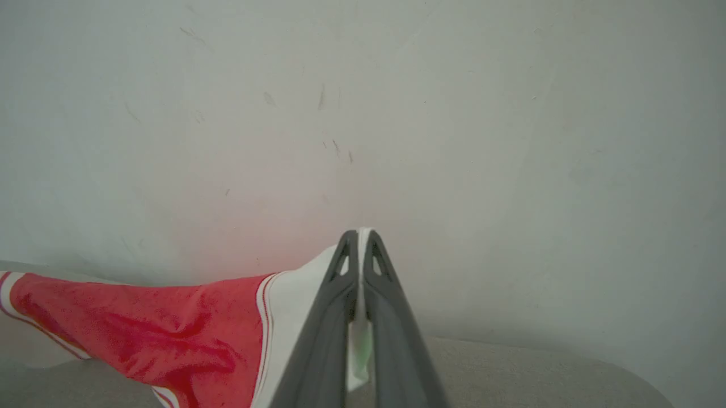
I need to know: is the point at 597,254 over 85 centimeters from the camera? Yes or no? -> no
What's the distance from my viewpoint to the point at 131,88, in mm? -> 353 millimeters
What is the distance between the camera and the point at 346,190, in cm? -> 36.6 centimeters
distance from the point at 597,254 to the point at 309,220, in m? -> 0.378 meters
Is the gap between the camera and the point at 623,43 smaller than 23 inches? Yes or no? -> yes
